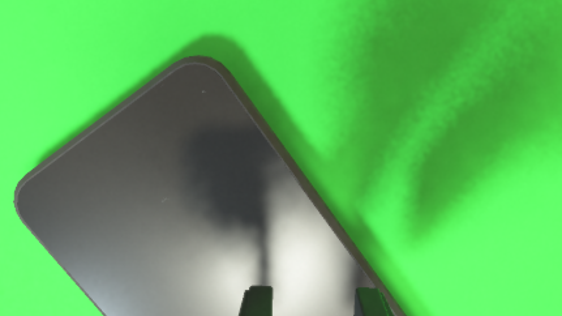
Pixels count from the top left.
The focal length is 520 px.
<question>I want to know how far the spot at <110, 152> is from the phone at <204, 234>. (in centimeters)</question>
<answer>3.5 cm</answer>
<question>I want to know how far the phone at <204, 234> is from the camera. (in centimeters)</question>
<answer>14.7 cm</answer>
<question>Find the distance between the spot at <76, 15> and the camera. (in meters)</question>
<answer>0.141 m</answer>
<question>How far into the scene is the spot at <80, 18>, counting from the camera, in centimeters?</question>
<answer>14.1 cm</answer>
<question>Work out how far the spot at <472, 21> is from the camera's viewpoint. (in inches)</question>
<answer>5.5 in</answer>
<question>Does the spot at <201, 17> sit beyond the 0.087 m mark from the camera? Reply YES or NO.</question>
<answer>YES</answer>
